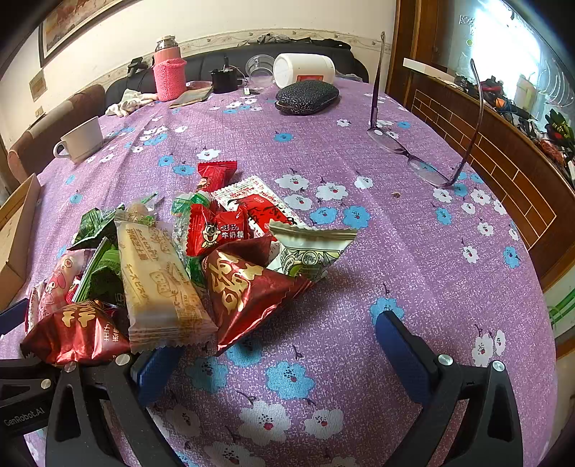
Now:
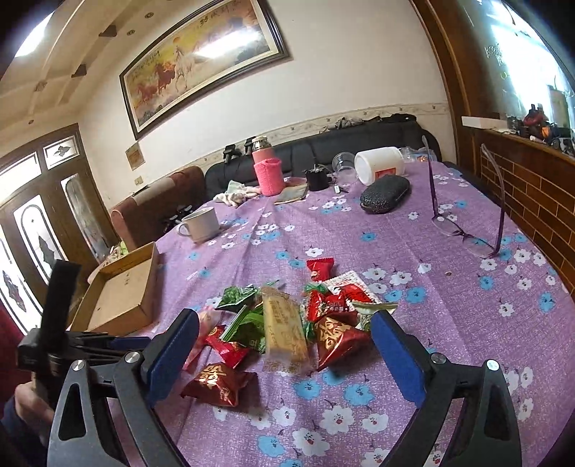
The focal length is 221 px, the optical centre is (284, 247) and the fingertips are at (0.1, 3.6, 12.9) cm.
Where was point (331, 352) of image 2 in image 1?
[235, 316]
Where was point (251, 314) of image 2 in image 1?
[109, 252]
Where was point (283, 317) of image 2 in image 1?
[149, 251]
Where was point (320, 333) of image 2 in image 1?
[212, 279]
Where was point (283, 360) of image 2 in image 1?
[163, 324]
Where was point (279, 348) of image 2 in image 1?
[151, 303]
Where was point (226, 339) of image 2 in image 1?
[81, 298]
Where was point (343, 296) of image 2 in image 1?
[242, 214]
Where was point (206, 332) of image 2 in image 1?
[66, 287]
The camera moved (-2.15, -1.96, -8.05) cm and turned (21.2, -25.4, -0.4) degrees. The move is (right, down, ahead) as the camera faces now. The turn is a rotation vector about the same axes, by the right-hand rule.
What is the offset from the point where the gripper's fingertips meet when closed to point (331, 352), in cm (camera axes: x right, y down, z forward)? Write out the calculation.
Same point in image 1: (235, 316)
Lens distortion: too large to triangulate
Depth ≈ 15.3 cm
Right of the camera ≈ 3.7 cm
Down from the camera ≈ 8.0 cm
Offset = (right, down, depth) - fingertips = (3.7, 8.0, 15.3) - (0.1, 3.6, 12.9) = (3.6, 4.4, 2.4) cm
Between the fingers? no
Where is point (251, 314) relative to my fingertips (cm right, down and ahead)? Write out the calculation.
Same point in image 1: (109, 252)
Lens distortion: too large to triangulate
Depth ≈ 20.8 cm
Right of the camera ≈ -3.2 cm
Down from the camera ≈ 6.5 cm
Offset = (right, down, depth) - fingertips = (-3.2, 6.5, 20.8) - (0.1, 3.6, 12.9) = (-3.3, 2.9, 7.9) cm
Between the fingers? no
